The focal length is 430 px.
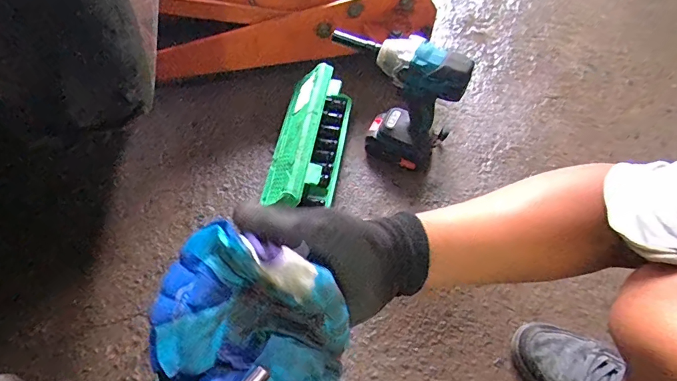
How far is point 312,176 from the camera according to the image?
635 millimetres

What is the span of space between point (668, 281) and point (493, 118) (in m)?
0.599

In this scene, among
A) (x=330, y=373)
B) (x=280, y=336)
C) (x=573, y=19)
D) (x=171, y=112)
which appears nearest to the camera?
(x=280, y=336)

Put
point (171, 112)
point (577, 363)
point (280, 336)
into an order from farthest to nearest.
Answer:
1. point (171, 112)
2. point (577, 363)
3. point (280, 336)

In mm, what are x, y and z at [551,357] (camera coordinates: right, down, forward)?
(283, 222, 572)

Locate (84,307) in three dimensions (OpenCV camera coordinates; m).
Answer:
(-0.381, 0.175, 0.644)

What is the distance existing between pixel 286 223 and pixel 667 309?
226 millimetres

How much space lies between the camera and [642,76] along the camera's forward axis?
2.840 ft

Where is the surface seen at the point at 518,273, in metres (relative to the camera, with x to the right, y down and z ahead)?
(0.144, 0.066, 0.346)

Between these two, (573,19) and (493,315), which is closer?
(493,315)

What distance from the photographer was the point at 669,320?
0.244 metres

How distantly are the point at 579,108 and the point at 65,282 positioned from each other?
3.109 feet

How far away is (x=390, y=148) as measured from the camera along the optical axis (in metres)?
0.747

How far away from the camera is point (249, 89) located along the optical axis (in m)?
0.833

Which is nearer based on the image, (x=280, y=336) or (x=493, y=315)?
(x=280, y=336)

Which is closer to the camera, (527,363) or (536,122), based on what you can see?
(527,363)

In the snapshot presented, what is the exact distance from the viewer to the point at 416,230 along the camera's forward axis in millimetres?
319

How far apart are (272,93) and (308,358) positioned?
634 mm

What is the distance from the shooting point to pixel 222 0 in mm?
737

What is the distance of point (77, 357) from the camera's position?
61.0cm

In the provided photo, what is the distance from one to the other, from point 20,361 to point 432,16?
872 mm

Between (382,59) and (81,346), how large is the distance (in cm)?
59.5

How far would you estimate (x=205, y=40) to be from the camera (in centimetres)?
80.1
